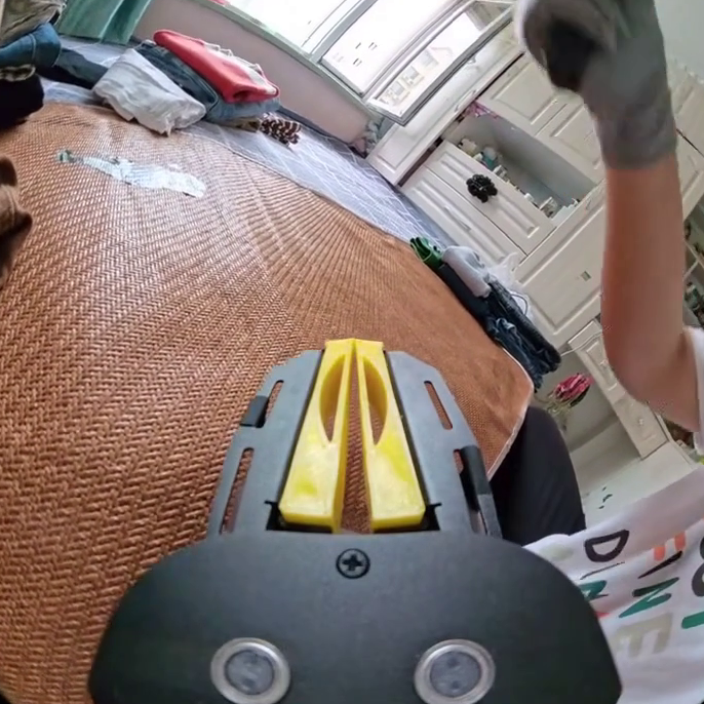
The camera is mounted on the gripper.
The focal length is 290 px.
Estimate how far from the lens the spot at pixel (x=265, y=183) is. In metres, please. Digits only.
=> 0.520
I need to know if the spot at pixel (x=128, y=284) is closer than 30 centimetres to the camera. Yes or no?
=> yes
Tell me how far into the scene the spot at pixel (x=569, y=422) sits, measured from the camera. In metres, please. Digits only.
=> 1.882
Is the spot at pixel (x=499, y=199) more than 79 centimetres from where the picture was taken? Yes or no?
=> yes
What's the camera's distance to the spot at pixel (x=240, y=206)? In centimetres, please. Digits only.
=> 36.7
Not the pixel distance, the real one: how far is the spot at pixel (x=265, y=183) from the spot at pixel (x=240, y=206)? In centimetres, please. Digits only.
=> 20.8
